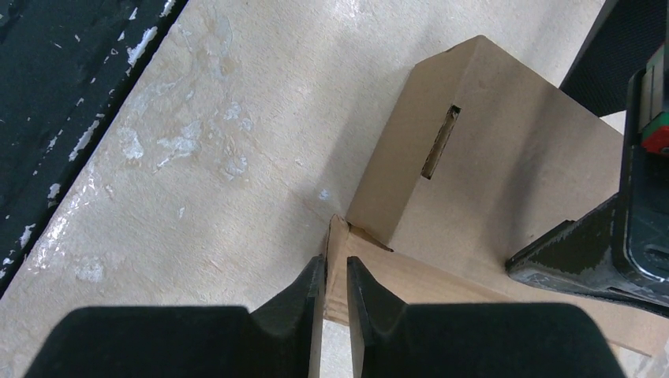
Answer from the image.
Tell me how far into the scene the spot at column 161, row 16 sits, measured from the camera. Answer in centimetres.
14.3 centimeters

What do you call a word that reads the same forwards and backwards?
A word that reads the same both ways is called a palindrome.

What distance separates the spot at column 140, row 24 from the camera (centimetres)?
14.0 centimeters

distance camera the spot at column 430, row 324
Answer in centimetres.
3.4 centimeters

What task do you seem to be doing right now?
Gripping or folding a cardboard box flap.

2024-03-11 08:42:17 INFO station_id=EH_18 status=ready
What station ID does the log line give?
The station ID is EH_18.

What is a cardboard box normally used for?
It is normally used for storing, packing or shipping things.

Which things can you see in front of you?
I can see a cardboard box, black gripper fingers, a pale worn surface, a dark strip with chipped paint, and a black object with red and green parts.

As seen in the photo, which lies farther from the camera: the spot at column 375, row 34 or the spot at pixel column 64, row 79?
The spot at column 375, row 34

